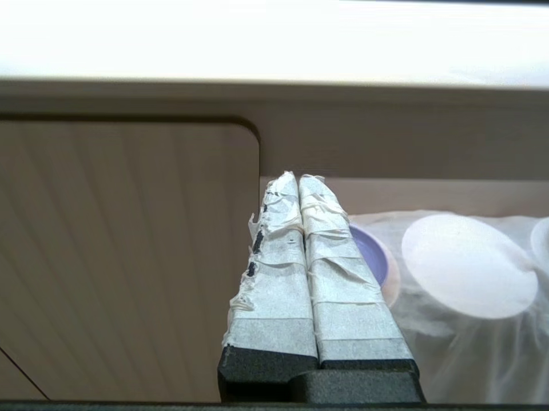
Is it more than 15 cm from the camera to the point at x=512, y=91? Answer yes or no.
yes
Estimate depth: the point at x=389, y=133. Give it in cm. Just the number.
33
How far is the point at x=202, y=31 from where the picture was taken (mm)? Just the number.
380
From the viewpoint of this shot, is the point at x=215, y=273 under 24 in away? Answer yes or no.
yes
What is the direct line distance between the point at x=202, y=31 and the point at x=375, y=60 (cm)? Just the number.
18
